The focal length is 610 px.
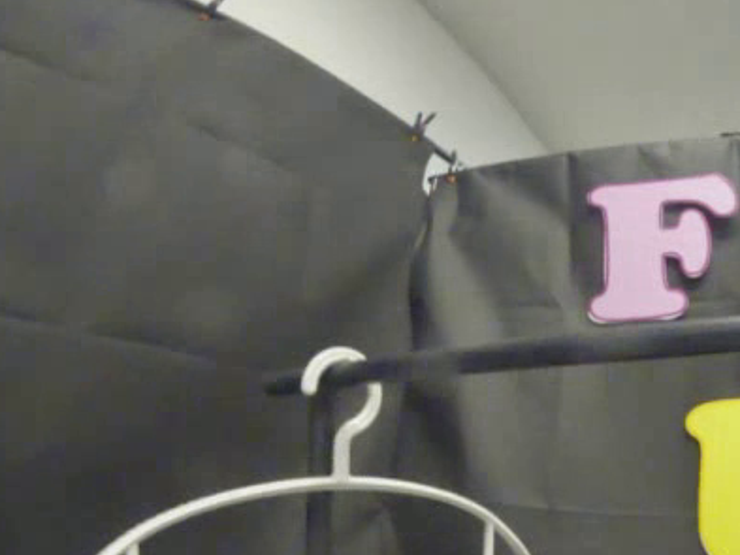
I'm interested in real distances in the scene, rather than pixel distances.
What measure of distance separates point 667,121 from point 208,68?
193.9 cm

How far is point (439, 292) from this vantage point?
46.46 inches

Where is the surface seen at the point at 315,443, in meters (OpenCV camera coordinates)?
(-0.038, 0.121, 0.382)

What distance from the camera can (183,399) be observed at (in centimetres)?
77.8

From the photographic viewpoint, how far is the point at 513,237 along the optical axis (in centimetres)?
117.3

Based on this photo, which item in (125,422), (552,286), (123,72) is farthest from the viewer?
(552,286)

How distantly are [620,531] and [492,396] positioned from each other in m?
0.34

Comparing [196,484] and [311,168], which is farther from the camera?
[311,168]

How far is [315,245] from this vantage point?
1058mm

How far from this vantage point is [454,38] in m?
2.11

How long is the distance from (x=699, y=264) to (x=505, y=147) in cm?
129.0

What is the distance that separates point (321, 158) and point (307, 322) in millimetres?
376

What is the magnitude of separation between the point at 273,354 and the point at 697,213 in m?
0.78

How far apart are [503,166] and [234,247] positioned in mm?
652

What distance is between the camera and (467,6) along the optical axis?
1.98 meters

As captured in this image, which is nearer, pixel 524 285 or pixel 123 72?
pixel 123 72

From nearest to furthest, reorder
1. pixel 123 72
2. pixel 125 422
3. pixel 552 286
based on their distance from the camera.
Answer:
pixel 125 422 < pixel 123 72 < pixel 552 286

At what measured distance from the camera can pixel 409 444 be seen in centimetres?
101.3

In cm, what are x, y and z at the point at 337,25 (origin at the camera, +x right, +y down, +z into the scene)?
(-12.9, -79.2, 151.9)

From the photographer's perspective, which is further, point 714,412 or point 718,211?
point 718,211

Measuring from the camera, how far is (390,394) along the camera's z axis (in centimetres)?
105.0

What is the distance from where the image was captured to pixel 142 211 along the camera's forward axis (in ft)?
2.73

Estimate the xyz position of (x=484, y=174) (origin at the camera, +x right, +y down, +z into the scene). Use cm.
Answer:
(24.0, -26.7, 131.0)
